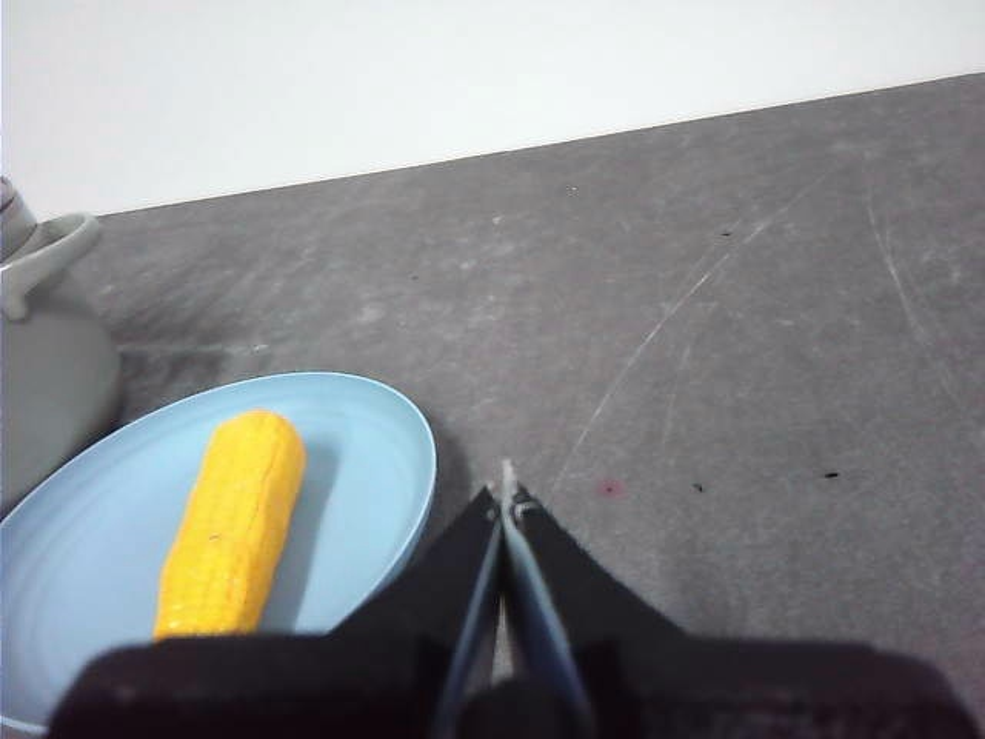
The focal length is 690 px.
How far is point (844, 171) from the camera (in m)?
0.53
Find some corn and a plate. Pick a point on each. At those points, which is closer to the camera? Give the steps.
Corn: at (217, 576), depth ≈ 24.7 cm
Plate: at (86, 539), depth ≈ 32.2 cm
Depths: 24.7 < 32.2
Answer: corn
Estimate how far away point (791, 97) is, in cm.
68.8
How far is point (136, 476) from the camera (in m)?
0.35
